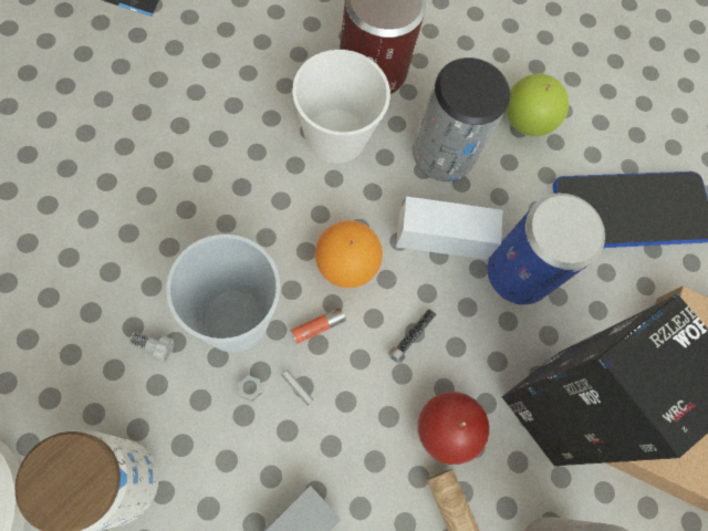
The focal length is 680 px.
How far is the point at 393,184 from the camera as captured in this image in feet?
2.234

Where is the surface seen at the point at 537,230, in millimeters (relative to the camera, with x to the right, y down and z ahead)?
(147, -28, 545)

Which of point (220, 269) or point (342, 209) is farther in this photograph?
point (342, 209)

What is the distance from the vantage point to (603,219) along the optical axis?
0.680m

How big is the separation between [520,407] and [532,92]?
302 millimetres

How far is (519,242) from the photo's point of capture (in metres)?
0.565

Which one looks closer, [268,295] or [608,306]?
[268,295]

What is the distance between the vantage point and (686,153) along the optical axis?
0.722 metres

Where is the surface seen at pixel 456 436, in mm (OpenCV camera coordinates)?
(84, 140, 556)

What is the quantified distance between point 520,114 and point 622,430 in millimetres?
338

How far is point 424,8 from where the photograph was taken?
619mm

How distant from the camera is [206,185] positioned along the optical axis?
2.175ft

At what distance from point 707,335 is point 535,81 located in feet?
1.069

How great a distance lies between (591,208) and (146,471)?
41.1 centimetres

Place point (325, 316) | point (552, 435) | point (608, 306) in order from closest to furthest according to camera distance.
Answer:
1. point (552, 435)
2. point (325, 316)
3. point (608, 306)

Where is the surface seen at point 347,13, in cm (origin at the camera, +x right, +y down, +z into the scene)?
(-0.5, -22.7, 61.3)

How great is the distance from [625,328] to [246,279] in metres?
0.313

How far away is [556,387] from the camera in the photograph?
50.7 centimetres

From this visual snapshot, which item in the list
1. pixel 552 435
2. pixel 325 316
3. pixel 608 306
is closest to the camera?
pixel 552 435

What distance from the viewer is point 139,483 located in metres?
0.502

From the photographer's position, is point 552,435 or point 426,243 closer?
point 552,435

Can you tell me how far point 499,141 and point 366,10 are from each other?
0.646 feet

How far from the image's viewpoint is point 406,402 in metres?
0.616
